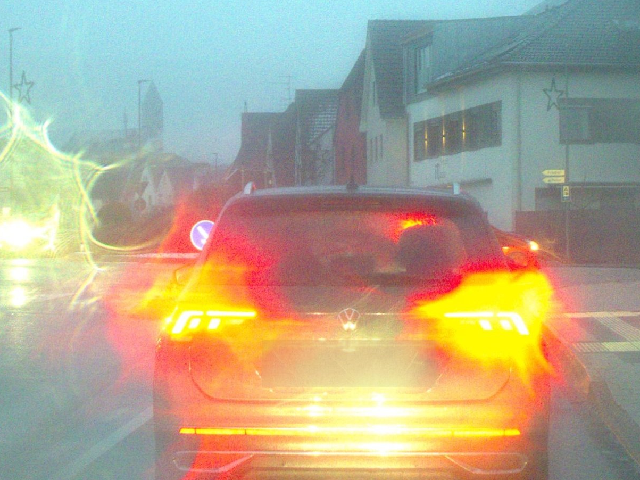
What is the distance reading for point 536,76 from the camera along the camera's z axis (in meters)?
69.0

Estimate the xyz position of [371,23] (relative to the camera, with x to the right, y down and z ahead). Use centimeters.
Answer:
(22, -90, 765)

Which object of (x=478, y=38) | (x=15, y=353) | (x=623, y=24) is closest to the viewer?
(x=15, y=353)

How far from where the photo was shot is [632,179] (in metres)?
69.5

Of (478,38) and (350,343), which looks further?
(478,38)

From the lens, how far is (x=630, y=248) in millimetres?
64425

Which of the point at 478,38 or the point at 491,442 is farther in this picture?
the point at 478,38

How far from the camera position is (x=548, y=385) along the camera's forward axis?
767 cm

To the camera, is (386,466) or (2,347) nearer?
(386,466)

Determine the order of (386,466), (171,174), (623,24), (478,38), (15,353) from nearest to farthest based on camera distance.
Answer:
(386,466)
(15,353)
(171,174)
(623,24)
(478,38)

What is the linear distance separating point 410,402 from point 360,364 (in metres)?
0.27

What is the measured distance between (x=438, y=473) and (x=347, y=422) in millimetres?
431

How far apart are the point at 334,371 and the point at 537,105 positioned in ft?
204

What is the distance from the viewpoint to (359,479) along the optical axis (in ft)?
25.0

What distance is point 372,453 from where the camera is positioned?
298 inches

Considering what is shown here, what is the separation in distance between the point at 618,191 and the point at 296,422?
6305cm

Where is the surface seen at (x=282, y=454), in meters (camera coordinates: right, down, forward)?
(-0.16, 0.89, 7.61)

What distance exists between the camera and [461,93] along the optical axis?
253 ft

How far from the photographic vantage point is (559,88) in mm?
69188

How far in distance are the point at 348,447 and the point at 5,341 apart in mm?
13455

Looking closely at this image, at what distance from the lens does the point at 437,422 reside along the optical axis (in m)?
7.63

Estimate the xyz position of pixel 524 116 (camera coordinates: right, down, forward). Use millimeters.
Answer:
(7750, -4629, 69116)

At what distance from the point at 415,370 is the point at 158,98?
60.7 feet
